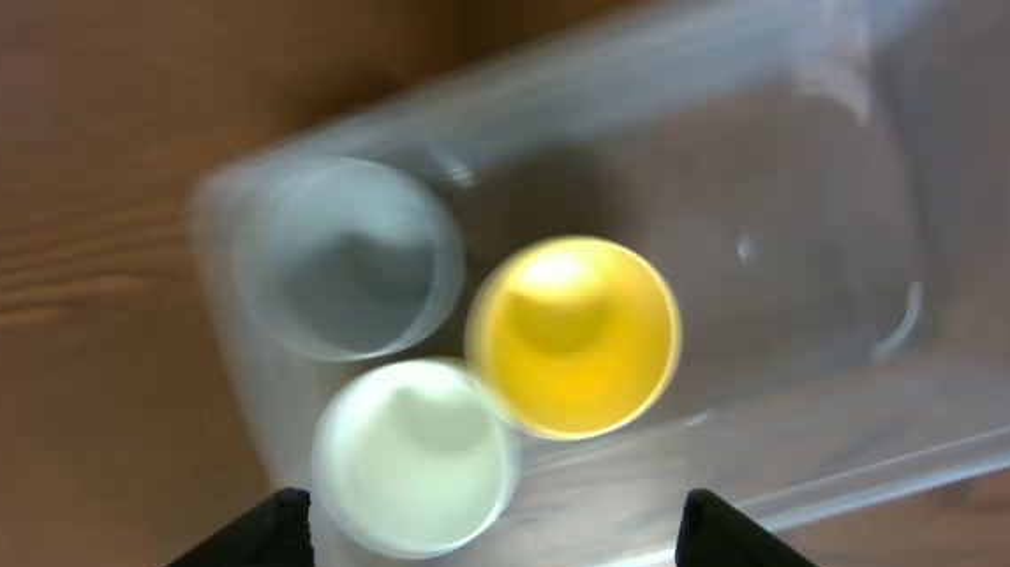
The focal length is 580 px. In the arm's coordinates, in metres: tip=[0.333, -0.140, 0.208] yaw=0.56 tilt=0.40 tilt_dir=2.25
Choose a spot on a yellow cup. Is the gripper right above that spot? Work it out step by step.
Yellow cup: at (573, 328)
Going straight down, the gripper lands at: (502, 386)
Gap right in the picture ≈ 0.029 m
Gap up in the picture ≈ 0.021 m
Picture right, in the arm's axes = (cos(yaw), sin(yaw)) = (cos(0.56), sin(0.56)) = (0.847, 0.531)
Picture up, in the arm's axes = (-sin(yaw), cos(yaw)) = (-0.531, 0.847)
Move = gap right * picture right + gap up * picture up = 0.029 * (0.847, 0.531) + 0.021 * (-0.531, 0.847) = (0.013, 0.033) m
Goal = tip + move = (0.333, -0.140) + (0.013, 0.033) = (0.346, -0.107) m
Distance to move = sqrt(0.013^2 + 0.033^2) = 0.035 m
Lined up (within 0.02 m)? 0.035 >= 0.02, so no
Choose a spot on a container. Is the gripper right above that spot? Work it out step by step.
Container: at (788, 141)
Going straight down, the gripper lands at: (502, 386)
Gap right in the picture ≈ 0.142 m
Gap up in the picture ≈ 0.113 m
Picture right, in the arm's axes = (cos(yaw), sin(yaw)) = (cos(0.56), sin(0.56)) = (0.847, 0.531)
Picture up, in the arm's axes = (-sin(yaw), cos(yaw)) = (-0.531, 0.847)
Move = gap right * picture right + gap up * picture up = 0.142 * (0.847, 0.531) + 0.113 * (-0.531, 0.847) = (0.060, 0.171) m
Goal = tip + move = (0.333, -0.140) + (0.060, 0.171) = (0.393, 0.031) m
Distance to move = sqrt(0.060^2 + 0.171^2) = 0.181 m
Lined up (within 0.02 m)? 0.181 >= 0.02, so no
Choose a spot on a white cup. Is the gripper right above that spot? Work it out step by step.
White cup: at (416, 449)
Going straight down, the gripper lands at: (502, 386)
Gap right in the picture ≈ -0.034 m
Gap up in the picture ≈ -0.028 m
Picture right, in the arm's axes = (cos(yaw), sin(yaw)) = (cos(0.56), sin(0.56)) = (0.847, 0.531)
Picture up, in the arm's axes = (-sin(yaw), cos(yaw)) = (-0.531, 0.847)
Move = gap right * picture right + gap up * picture up = -0.034 * (0.847, 0.531) + (-0.028) * (-0.531, 0.847) = (-0.014, -0.042) m
Goal = tip + move = (0.333, -0.140) + (-0.014, -0.042) = (0.319, -0.182) m
Distance to move = sqrt((-0.014)^2 + (-0.042)^2) = 0.044 m
Lined up (within 0.02 m)? 0.044 >= 0.02, so no
